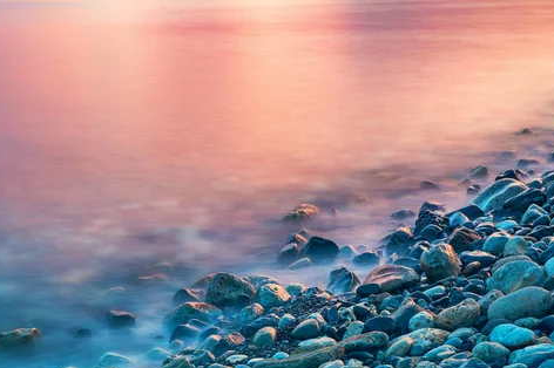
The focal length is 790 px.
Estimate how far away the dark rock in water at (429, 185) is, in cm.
883.6
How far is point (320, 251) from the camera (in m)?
6.660
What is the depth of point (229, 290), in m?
5.664
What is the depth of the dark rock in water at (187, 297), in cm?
602.7
